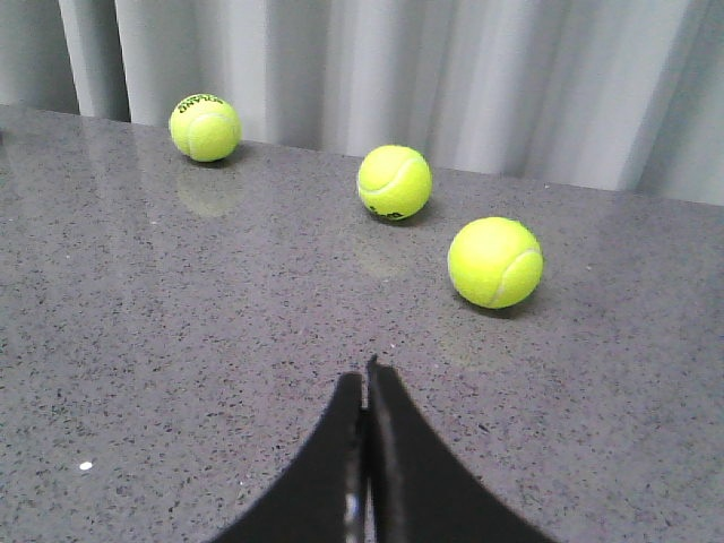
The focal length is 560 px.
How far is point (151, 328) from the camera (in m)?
0.366
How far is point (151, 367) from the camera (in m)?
0.339
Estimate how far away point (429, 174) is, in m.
0.497
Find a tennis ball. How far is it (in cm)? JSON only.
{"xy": [493, 255], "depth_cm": 38.4}
